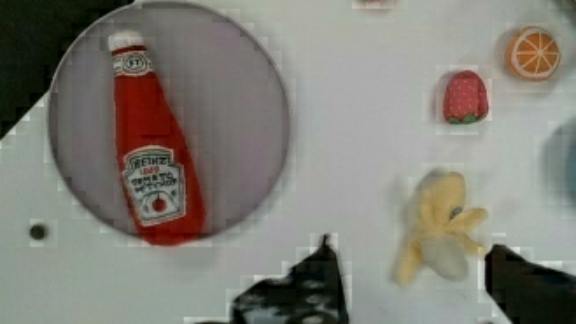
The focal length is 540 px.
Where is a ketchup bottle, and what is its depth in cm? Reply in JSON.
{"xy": [161, 211], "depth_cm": 53.0}
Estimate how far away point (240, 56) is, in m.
0.58
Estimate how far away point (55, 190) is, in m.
0.58
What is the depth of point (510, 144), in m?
0.59
